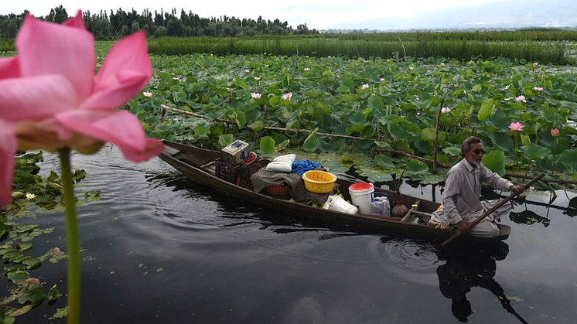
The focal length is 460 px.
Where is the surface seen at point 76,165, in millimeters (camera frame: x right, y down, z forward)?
(-3902, 55, 8381)

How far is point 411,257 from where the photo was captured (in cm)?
511

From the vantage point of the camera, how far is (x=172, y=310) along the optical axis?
428cm

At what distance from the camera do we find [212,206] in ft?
21.2

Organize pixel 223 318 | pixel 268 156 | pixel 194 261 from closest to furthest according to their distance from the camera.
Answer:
pixel 223 318 → pixel 194 261 → pixel 268 156

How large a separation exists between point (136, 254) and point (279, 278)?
5.66ft

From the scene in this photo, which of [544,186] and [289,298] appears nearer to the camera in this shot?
[289,298]

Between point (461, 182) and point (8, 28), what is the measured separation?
5172cm

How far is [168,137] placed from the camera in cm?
892

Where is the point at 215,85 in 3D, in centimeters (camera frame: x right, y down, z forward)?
(-187, -196, 1166)

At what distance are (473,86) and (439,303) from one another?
21.1 feet

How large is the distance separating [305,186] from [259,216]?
2.49 ft

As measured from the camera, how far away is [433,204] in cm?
546

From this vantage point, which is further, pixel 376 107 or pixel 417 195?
pixel 376 107

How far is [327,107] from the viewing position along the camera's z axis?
9088mm

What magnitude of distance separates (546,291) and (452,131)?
14.2ft

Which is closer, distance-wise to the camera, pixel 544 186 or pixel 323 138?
pixel 544 186

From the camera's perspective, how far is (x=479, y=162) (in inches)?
192

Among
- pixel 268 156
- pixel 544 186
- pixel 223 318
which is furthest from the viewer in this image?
pixel 268 156

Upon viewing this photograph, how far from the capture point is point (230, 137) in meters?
8.03

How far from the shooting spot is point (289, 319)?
4184 mm

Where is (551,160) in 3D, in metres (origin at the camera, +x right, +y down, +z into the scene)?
(3.85, -0.02, 6.79)

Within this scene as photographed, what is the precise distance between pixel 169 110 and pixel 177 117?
1511 mm
